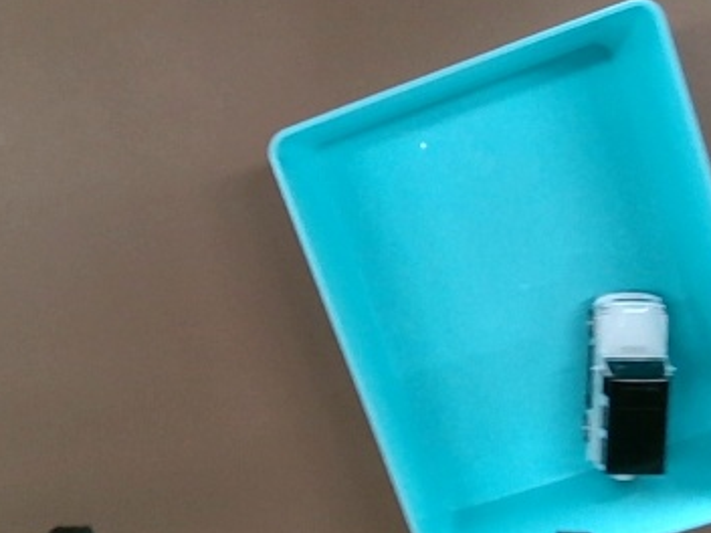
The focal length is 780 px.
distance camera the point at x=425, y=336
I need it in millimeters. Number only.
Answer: 585
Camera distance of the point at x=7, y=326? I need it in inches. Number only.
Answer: 24.2
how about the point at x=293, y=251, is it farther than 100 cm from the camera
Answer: No
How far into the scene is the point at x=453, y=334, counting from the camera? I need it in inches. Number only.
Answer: 23.0
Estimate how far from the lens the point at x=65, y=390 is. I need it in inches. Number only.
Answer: 24.4
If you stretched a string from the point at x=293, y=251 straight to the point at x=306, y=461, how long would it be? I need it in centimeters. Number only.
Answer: 16.5
